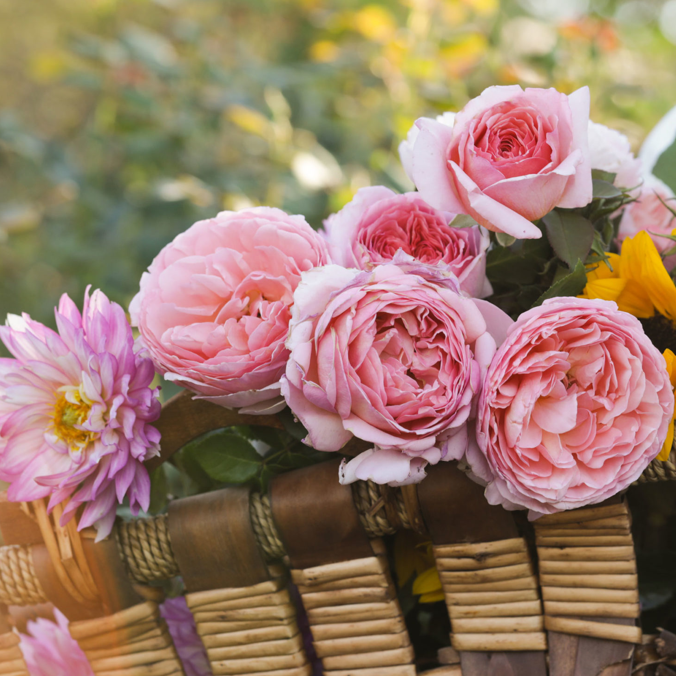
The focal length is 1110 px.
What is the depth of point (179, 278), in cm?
53.9
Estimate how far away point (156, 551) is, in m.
0.565
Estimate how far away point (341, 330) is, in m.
0.503
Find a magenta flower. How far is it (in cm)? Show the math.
Location: (70, 412)
Edge pixels: (60, 300), (98, 538)
Apparent size = √((98 − 60)² + (538 − 300)²) = 241 px
Physical size ≈ 12.0 cm
Depth = focal length × physical size ÷ apparent size = 1110 × 12.0 ÷ 241 = 55.3 cm
